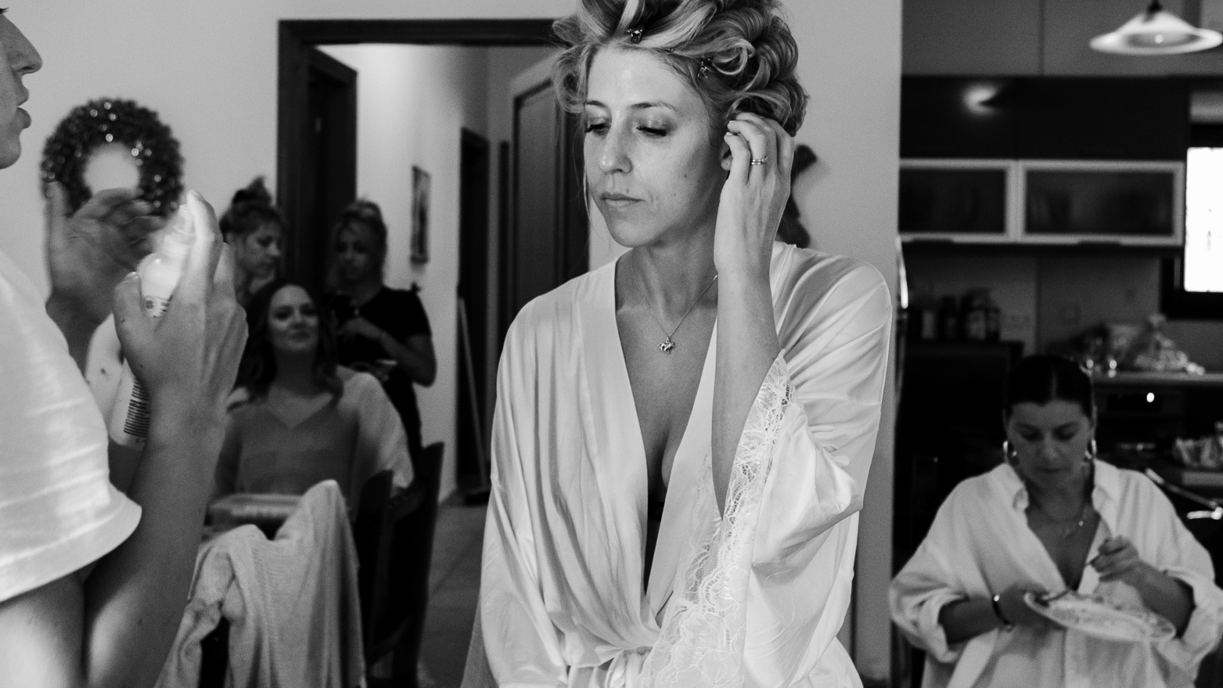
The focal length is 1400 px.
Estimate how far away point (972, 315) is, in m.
7.504
